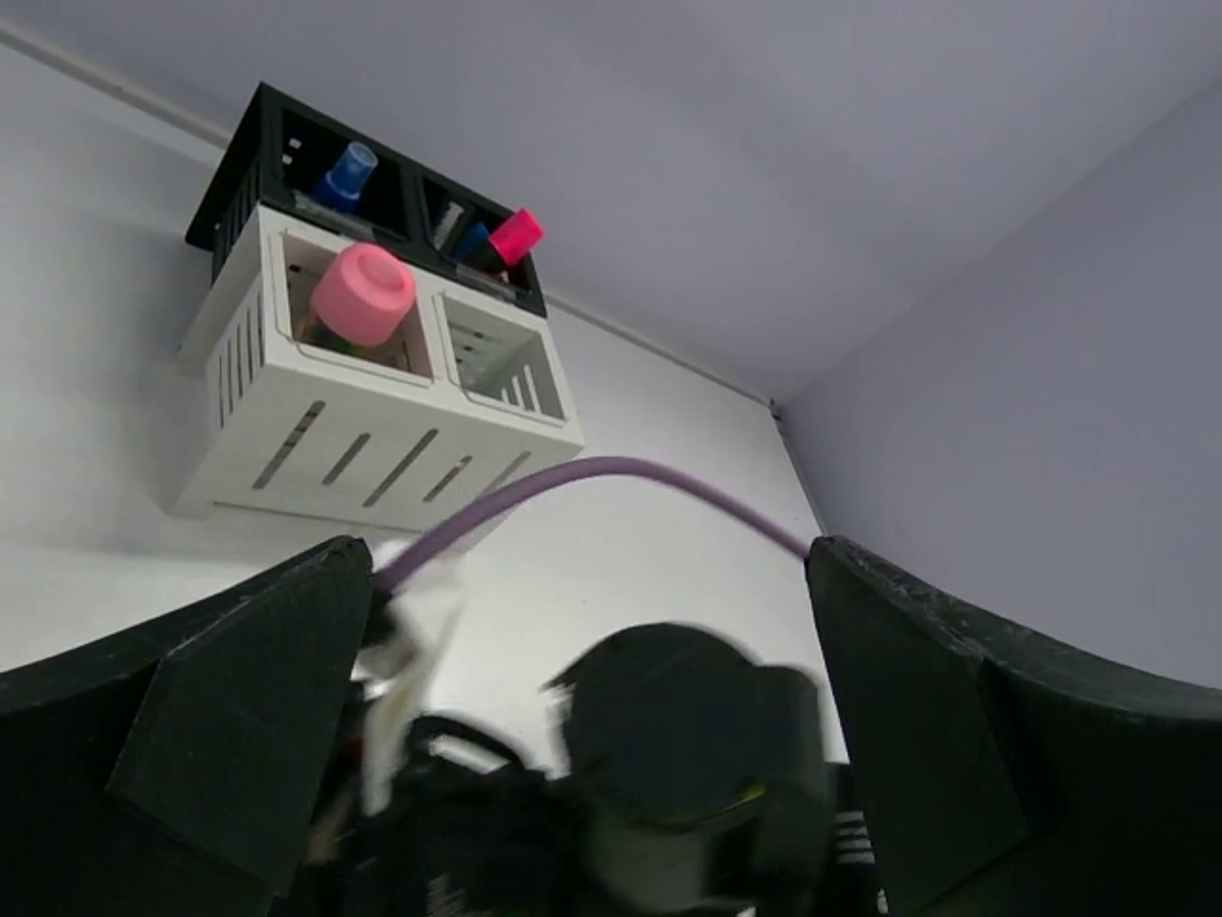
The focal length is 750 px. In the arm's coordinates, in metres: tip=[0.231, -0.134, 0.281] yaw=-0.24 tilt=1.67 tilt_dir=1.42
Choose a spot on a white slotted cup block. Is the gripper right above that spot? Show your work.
White slotted cup block: at (308, 430)
Going straight down, the gripper lands at: (156, 898)
Error right in the picture ~ -0.033 m, after correcting for the viewing angle (in raw pixels, the point is right of the landing spot)
Error up in the picture ~ 0.177 m
Picture right, in the arm's axes = (cos(yaw), sin(yaw)) = (cos(-0.24), sin(-0.24)) = (0.971, -0.238)
Picture up, in the arm's axes = (-sin(yaw), cos(yaw)) = (0.238, 0.971)
Move = error right * picture right + error up * picture up = -0.033 * (0.971, -0.238) + 0.177 * (0.238, 0.971) = (0.010, 0.180) m
Target = tip + move = (0.231, -0.134) + (0.010, 0.180) = (0.241, 0.046) m
Distance to move = sqrt(0.010**2 + 0.180**2) = 0.180 m
Lined up (within 0.02 m)? 0.180 >= 0.02, so no
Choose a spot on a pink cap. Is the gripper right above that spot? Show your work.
Pink cap: at (363, 297)
Going straight down, the gripper lands at: (156, 898)
Error right in the picture ~ -0.043 m, after correcting for the viewing angle (in raw pixels, the point is right of the landing spot)
Error up in the picture ~ 0.217 m
Picture right, in the arm's axes = (cos(yaw), sin(yaw)) = (cos(-0.24), sin(-0.24)) = (0.971, -0.238)
Picture up, in the arm's axes = (-sin(yaw), cos(yaw)) = (0.238, 0.971)
Move = error right * picture right + error up * picture up = -0.043 * (0.971, -0.238) + 0.217 * (0.238, 0.971) = (0.010, 0.221) m
Target = tip + move = (0.231, -0.134) + (0.010, 0.221) = (0.241, 0.087) m
Distance to move = sqrt(0.010**2 + 0.221**2) = 0.221 m
Lined up (within 0.02 m)? 0.221 >= 0.02, so no
